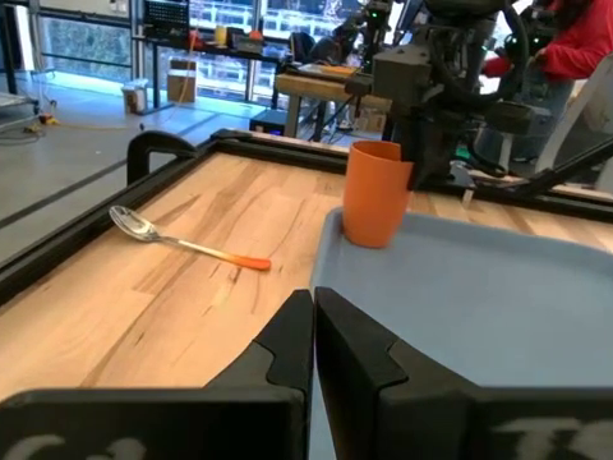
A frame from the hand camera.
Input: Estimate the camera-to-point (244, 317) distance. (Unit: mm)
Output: Maybe 323 millimetres.
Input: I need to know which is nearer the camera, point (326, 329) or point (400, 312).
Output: Point (326, 329) is closest.
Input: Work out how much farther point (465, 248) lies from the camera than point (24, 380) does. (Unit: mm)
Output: I'd say 268 millimetres.
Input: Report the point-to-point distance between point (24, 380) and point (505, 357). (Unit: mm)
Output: It comes to 335 millimetres.
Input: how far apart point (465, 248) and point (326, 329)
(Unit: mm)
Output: Best guess: 453 millimetres.
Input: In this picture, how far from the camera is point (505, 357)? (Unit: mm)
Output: Approximately 329 millimetres.
